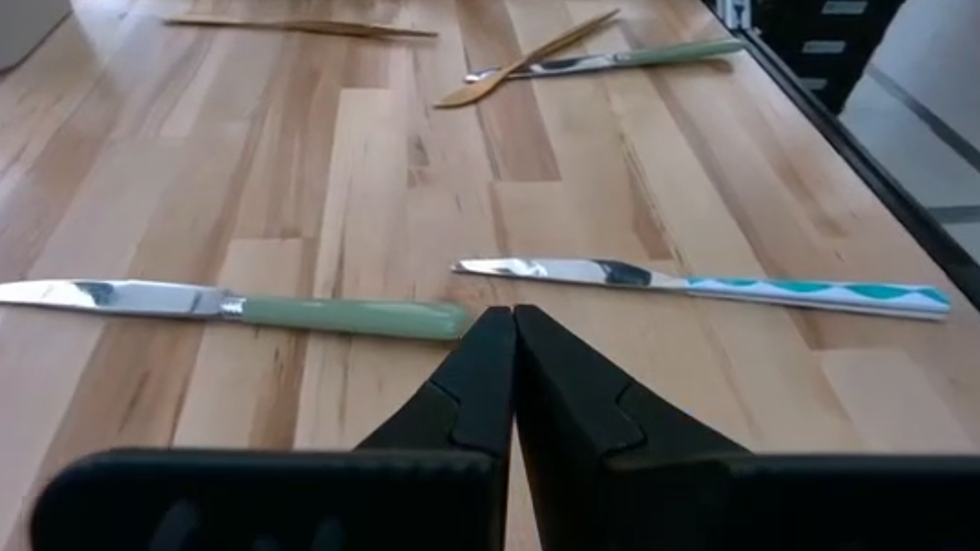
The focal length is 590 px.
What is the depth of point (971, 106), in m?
2.058
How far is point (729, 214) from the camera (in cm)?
32.3
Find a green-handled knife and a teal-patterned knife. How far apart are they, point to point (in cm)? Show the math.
Green-handled knife: pixel (223, 309), depth ~ 25.6 cm
Teal-patterned knife: pixel (707, 283), depth ~ 28.0 cm
Offset in the image plane ~ 22.0 cm
Depth offset = 28.0 - 25.6 = 2.4 cm
Straight-line distance = sqrt(offset in the image plane**2 + depth offset**2) = sqrt(22.0**2 + 2.4**2) = 22.1 cm
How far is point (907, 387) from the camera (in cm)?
24.5
